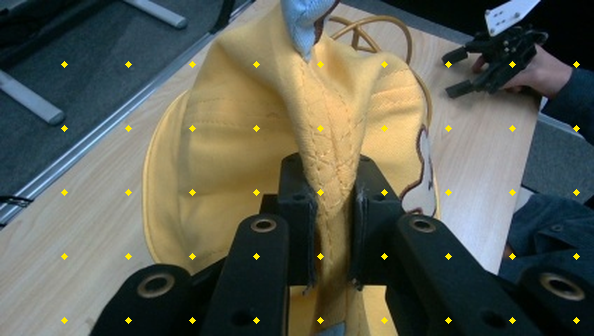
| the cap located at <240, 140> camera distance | 5.8 in |
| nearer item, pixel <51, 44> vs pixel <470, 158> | pixel <470, 158> |
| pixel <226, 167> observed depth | 5.9 in |
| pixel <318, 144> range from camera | 3.5 in |
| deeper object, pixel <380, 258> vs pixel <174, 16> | pixel <174, 16> |
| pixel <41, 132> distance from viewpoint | 49.4 in |
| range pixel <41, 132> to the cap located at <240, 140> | 60.0 in |
